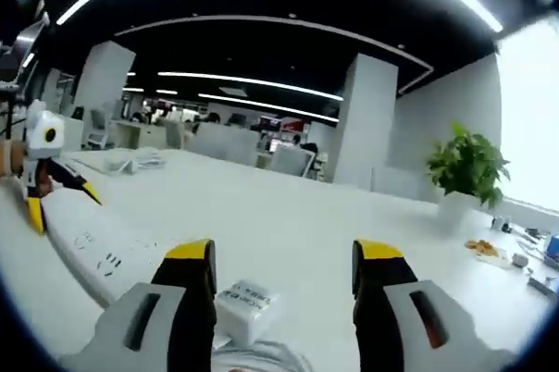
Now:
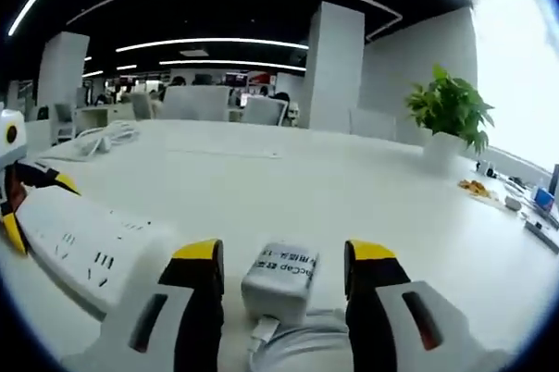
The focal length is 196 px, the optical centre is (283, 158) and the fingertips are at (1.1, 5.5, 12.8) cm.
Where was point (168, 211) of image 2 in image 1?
[179, 235]
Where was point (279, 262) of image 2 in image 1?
[241, 295]
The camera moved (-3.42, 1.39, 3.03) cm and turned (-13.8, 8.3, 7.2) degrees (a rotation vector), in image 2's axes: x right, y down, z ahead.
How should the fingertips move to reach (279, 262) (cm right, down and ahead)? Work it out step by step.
Same point in image 1: (241, 295)
Lens distortion: too large to triangulate
Estimated depth ≈ 9.8 cm
Right of the camera ≈ -0.2 cm
Down from the camera ≈ 5.7 cm
Offset = (right, down, depth) − fingertips = (-0.2, 5.7, 9.8) − (1.1, 5.5, 12.8) = (-1.3, 0.2, -3.0) cm
Between the fingers? maybe
